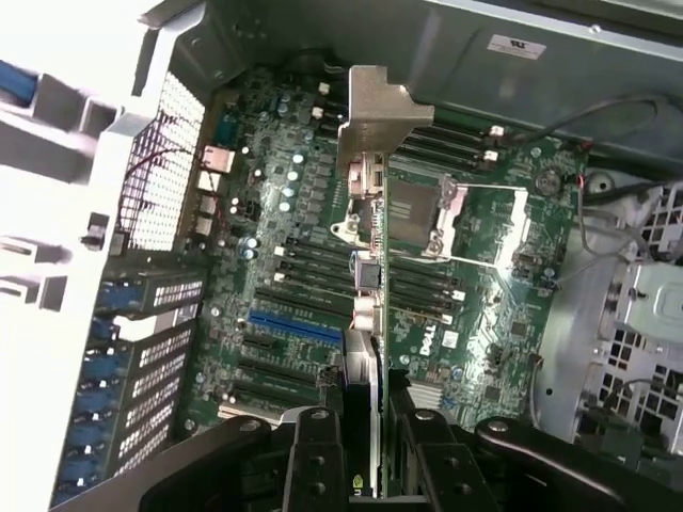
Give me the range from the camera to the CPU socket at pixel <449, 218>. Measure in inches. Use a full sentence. Relative to the camera, the CPU socket at pixel <449, 218> sits at a depth of 13.4 inches.
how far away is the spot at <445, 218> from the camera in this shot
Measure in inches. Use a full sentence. In camera coordinates, the spot at <445, 218> has a depth of 13.5 inches.
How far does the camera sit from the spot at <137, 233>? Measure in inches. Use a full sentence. Looking through the camera, the spot at <137, 233> is about 10.3 inches away.
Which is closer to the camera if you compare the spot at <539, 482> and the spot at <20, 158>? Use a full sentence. Of the two, the spot at <539, 482> and the spot at <20, 158>, the one nearest the camera is the spot at <539, 482>.
